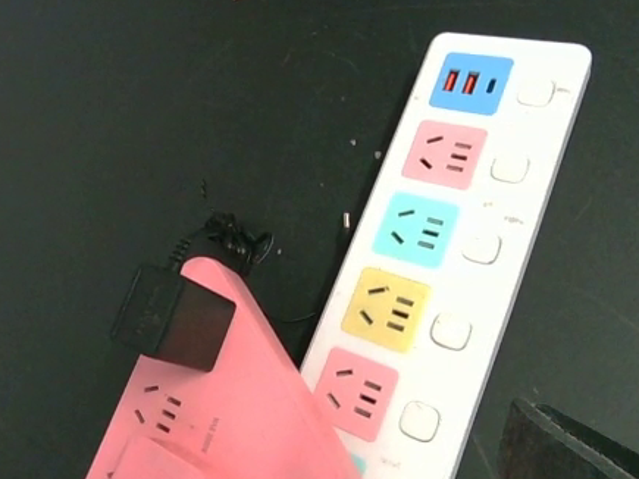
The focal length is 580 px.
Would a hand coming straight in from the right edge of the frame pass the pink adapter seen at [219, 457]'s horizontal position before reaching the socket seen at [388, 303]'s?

no

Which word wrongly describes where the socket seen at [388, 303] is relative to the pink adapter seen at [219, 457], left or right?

left

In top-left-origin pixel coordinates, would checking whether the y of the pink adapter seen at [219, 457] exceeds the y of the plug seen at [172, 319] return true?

yes

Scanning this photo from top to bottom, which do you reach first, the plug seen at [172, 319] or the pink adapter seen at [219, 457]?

the plug

